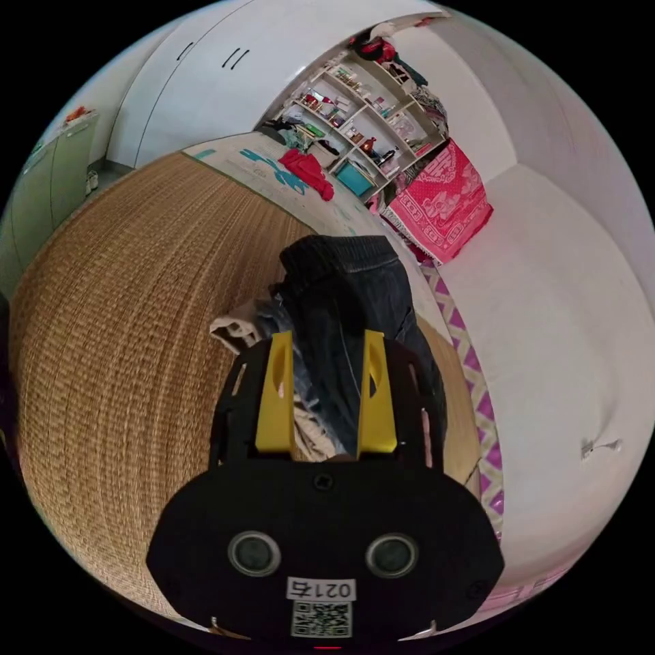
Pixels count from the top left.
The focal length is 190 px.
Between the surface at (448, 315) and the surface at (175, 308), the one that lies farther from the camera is the surface at (448, 315).
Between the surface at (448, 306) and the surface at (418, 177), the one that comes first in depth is the surface at (418, 177).
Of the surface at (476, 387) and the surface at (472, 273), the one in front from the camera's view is the surface at (476, 387).
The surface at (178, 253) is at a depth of 0.3m.
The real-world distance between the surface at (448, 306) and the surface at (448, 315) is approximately 0.1m.
